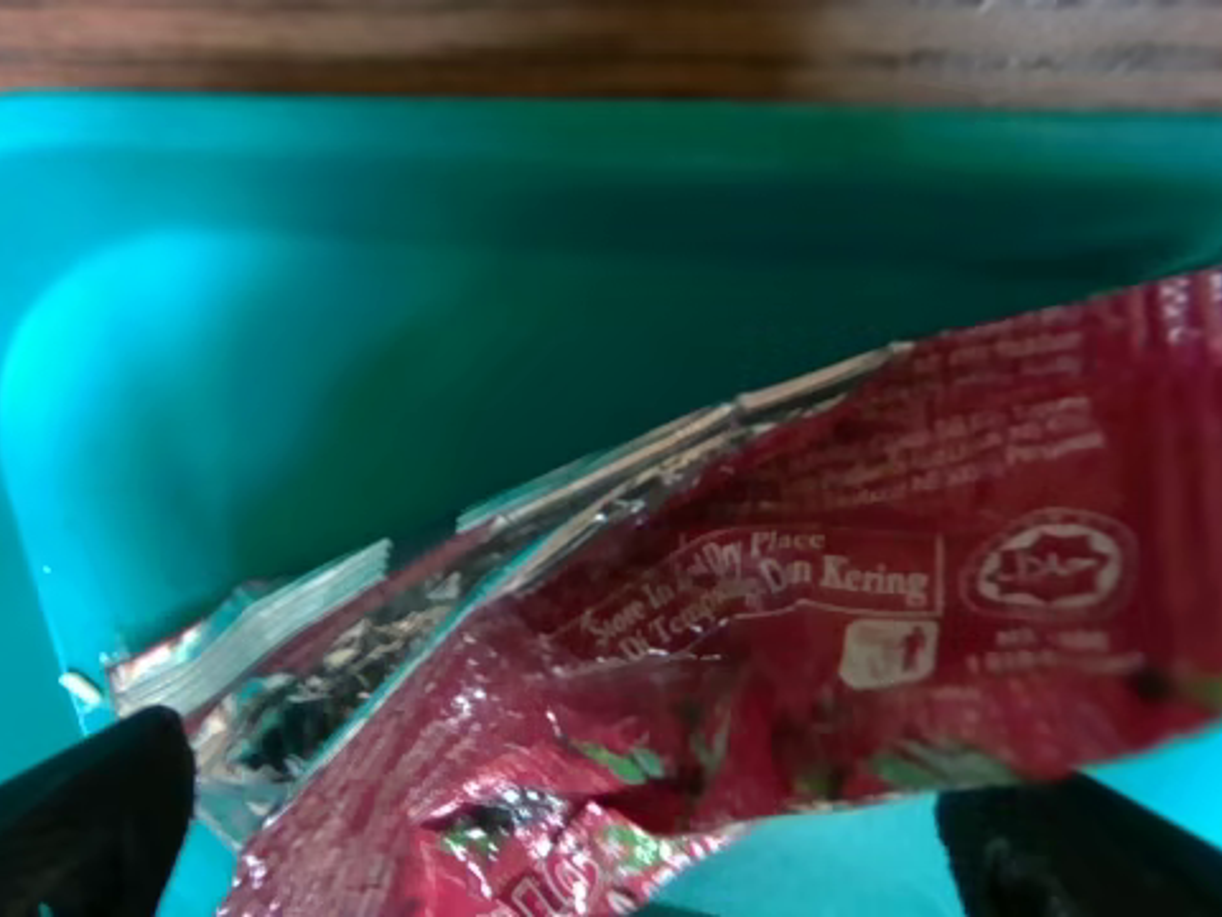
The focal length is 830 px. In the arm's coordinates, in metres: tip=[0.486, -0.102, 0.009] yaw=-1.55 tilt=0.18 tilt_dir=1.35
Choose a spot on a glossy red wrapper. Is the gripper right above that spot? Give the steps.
Glossy red wrapper: at (1017, 564)
Where the gripper would land: (561, 753)
Offset right in the image ≈ 0.039 m
Offset up in the image ≈ 0.036 m
Image right, in the arm's axes = (cos(yaw), sin(yaw)) = (cos(-1.55), sin(-1.55)) = (0.021, -1.000)
Image up, in the arm's axes = (-sin(yaw), cos(yaw)) = (1.000, 0.021)
Move = offset right × image right + offset up × image up = 0.039 × (0.021, -1.000) + 0.036 × (1.000, 0.021) = (0.037, -0.038) m
Target = tip + move = (0.486, -0.102) + (0.037, -0.038) = (0.523, -0.140) m
Length of the move = √(0.037² + (-0.038)²) = 0.053 m
Lined up (within 0.02 m)? 0.053 ≥ 0.02, so no
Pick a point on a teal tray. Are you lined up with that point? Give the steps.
Teal tray: at (187, 332)
Where the gripper would land: (561, 753)
Offset right in the image ≈ -0.043 m
Offset up in the image ≈ 0.045 m
Image right, in the arm's axes = (cos(yaw), sin(yaw)) = (cos(-1.55), sin(-1.55)) = (0.021, -1.000)
Image up, in the arm's axes = (-sin(yaw), cos(yaw)) = (1.000, 0.021)
Move = offset right × image right + offset up × image up = -0.043 × (0.021, -1.000) + 0.045 × (1.000, 0.021) = (0.044, 0.044) m
Target = tip + move = (0.486, -0.102) + (0.044, 0.044) = (0.530, -0.058) m
Length of the move = √(0.044² + 0.044²) = 0.062 m
Lined up (within 0.02 m)? 0.062 ≥ 0.02, so no
